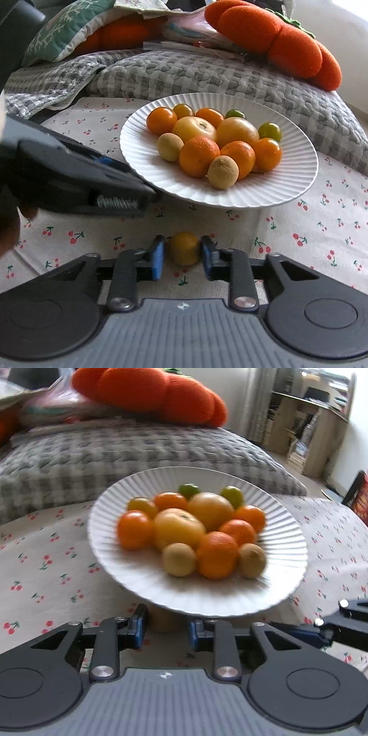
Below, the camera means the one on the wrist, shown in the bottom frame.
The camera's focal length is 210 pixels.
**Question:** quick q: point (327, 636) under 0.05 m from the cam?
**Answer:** no

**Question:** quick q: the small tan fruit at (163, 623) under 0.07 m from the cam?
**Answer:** no

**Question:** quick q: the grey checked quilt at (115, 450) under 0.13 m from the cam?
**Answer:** no

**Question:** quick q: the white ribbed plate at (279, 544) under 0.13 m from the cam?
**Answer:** no

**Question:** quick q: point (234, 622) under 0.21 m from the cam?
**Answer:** yes

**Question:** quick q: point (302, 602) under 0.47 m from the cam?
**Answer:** yes

